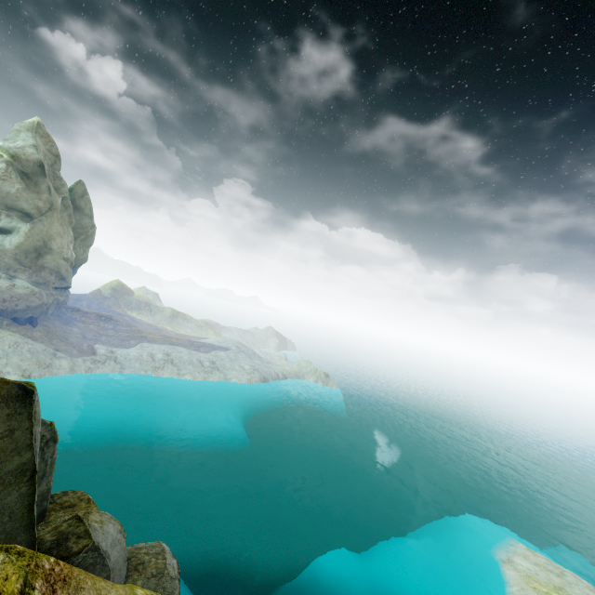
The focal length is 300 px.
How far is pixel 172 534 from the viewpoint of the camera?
29453 mm

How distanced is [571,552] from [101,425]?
49.2 m

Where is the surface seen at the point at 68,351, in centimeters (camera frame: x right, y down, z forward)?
(-2961, 703, 3844)

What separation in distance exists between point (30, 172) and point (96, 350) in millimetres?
28516

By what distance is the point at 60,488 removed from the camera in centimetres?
2781

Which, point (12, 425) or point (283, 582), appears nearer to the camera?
point (12, 425)

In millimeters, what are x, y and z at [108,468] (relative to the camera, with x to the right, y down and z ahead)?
(-19416, 17508, 30531)

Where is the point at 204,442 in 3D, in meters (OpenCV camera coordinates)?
(-10.99, 17.17, 35.34)

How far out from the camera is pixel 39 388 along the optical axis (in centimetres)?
3234

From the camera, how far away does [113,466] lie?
30844 mm

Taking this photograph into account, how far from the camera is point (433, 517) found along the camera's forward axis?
4216 cm

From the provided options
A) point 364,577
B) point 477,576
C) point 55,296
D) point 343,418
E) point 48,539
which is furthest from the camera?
point 343,418

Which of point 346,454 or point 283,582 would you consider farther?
point 346,454

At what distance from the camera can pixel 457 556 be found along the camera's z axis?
22.5 metres

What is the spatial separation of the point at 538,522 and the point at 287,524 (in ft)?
142

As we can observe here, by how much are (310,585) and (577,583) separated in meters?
19.1

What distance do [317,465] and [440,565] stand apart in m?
29.2

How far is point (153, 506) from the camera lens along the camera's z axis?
30766mm

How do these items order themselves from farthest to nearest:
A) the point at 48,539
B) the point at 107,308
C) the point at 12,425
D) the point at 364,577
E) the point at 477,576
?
the point at 107,308 > the point at 477,576 > the point at 364,577 > the point at 48,539 > the point at 12,425

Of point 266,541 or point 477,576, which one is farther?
point 266,541

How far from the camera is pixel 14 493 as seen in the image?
674 cm

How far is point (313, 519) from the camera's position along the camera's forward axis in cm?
3559

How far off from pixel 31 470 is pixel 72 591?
131 inches
